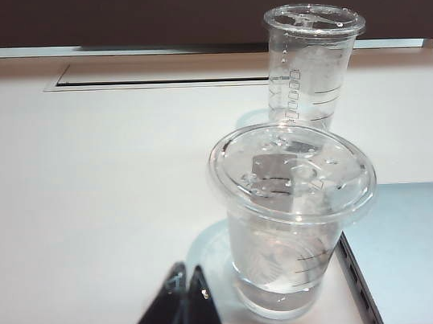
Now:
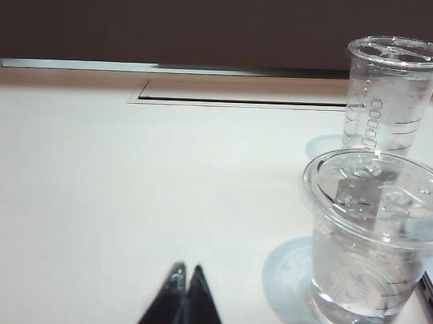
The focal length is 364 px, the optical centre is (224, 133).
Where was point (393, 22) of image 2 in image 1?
out of view
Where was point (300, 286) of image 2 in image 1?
[224, 269]
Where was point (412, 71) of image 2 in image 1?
[326, 39]
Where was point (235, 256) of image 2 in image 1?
[157, 246]
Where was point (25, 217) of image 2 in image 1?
out of view
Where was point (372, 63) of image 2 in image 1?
[286, 33]
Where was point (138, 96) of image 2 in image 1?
[57, 83]
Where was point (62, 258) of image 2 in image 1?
out of view
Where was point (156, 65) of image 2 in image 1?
[77, 48]
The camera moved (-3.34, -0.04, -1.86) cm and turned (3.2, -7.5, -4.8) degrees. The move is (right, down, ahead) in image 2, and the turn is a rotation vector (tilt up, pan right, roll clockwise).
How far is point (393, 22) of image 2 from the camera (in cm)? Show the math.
In image 1: out of view, so can't triangulate
Depth by eye ≈ 65.6 cm
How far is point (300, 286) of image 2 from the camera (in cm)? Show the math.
In image 1: (224, 269)
Lens distortion: small
With the camera's turn undone = (224, 269) rotated by (-3.2, 7.5, 4.8) degrees = (260, 295)
Parallax in x = 260 − 300 = -40 px
Pixels from centre = 260 − 224 = 36 px
Depth = (focal length × move right − pixels from centre × move ahead) / parallax = (364 × (-3.34) − 36 × (-1.86)) / (-40) = (-1215.76 − (-66.96)) / (-40) = -1148.8 / (-40) = 28.7 cm
